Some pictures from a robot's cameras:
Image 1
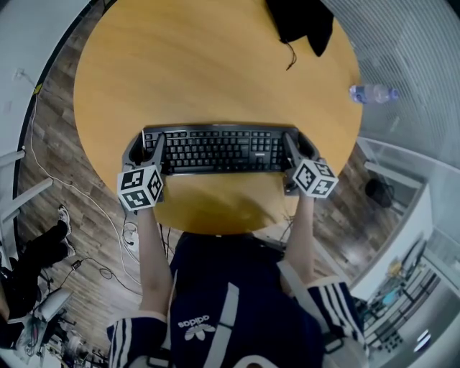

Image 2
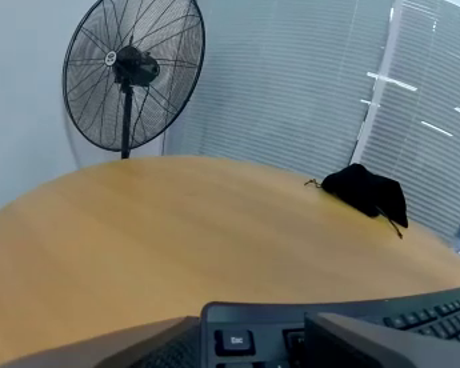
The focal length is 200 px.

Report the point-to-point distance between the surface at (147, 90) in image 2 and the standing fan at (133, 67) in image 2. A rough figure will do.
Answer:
12 cm
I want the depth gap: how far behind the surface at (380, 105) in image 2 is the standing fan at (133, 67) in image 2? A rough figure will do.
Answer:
16 cm
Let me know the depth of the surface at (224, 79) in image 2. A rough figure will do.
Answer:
101 cm
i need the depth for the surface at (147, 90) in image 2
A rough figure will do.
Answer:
92 cm
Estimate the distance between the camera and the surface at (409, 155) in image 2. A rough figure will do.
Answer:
62 cm
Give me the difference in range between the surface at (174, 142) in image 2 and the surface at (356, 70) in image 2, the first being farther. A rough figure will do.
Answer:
55 cm
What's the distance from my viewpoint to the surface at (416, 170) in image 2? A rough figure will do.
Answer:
61 cm
